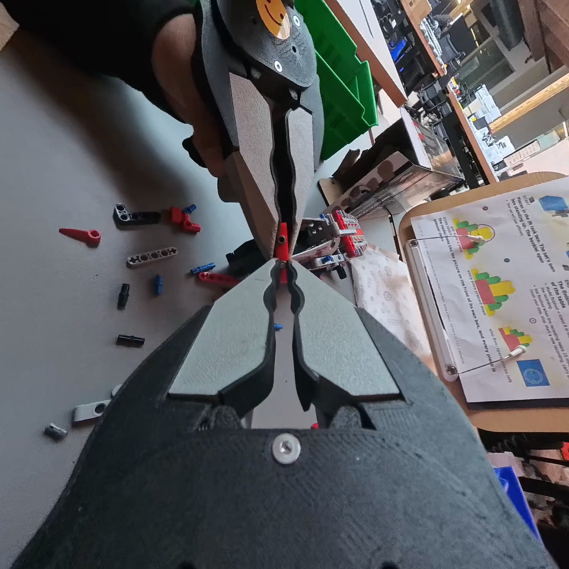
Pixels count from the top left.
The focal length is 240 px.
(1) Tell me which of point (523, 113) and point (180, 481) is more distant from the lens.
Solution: Point (523, 113)
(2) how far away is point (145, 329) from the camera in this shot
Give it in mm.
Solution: 177 millimeters
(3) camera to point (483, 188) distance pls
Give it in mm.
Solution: 375 millimeters
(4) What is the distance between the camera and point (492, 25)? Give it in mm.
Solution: 4858 millimeters
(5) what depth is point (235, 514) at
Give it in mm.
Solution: 41 millimeters
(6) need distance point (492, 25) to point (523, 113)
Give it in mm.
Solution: 1882 millimeters
